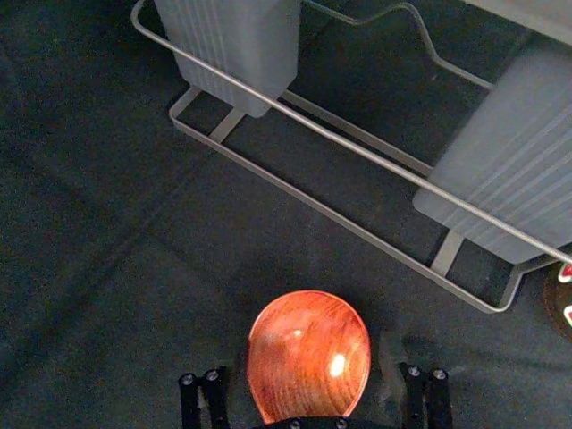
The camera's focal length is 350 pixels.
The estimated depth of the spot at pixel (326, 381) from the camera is 18 centimeters.
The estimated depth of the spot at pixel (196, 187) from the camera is 23 centimeters.
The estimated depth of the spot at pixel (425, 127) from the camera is 25 centimeters.
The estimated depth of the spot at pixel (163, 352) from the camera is 20 centimeters.
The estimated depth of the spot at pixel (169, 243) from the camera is 22 centimeters.
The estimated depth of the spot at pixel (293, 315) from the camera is 18 centimeters.
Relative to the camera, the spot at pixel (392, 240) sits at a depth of 22 centimeters.
